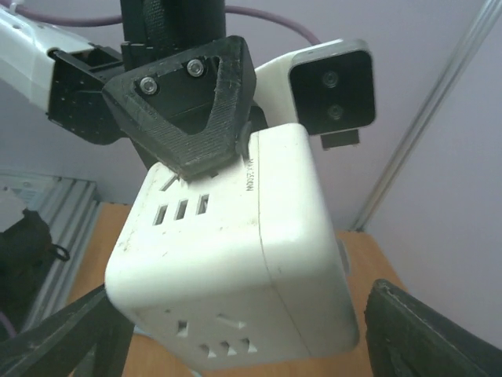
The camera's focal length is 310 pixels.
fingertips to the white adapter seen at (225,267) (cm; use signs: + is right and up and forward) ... (-0.6, +2.6, -1.7)
